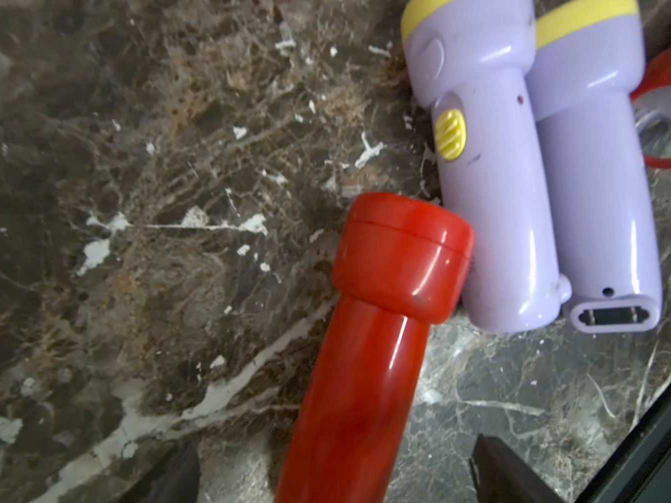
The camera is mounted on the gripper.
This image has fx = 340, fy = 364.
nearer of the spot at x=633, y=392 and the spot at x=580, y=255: The spot at x=580, y=255
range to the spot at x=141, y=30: 0.130 m
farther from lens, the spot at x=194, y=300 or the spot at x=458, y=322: The spot at x=458, y=322
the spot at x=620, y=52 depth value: 0.125 m
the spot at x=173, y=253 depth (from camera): 0.127 m
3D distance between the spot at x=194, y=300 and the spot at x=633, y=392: 0.219 m
